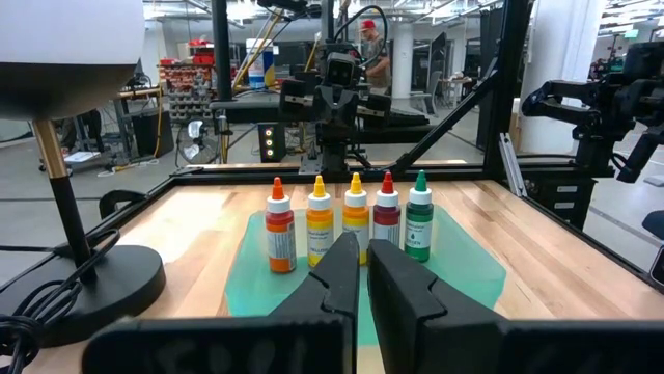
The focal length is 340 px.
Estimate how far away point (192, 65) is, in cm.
410.1
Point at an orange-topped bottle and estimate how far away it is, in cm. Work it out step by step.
Position in the image: (280, 218)
Endpoints: (276, 178), (283, 272)
Size in pixels = √((283 − 276)² + (272 − 178)²) = 94 px
True size ≈ 12.5 cm
Depth = focal length × true size ÷ size in pixels = 340 × 12.5 ÷ 94 = 45.2 cm
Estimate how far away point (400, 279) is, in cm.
7.4
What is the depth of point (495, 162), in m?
0.798
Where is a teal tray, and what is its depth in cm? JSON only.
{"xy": [460, 263], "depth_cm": 40.2}
